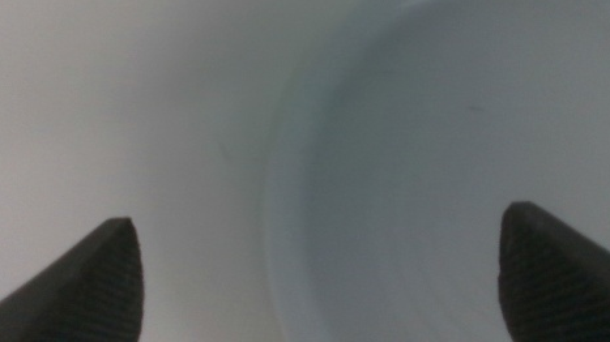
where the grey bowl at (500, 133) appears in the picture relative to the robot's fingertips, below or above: above
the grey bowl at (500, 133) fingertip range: 11.0 centimetres
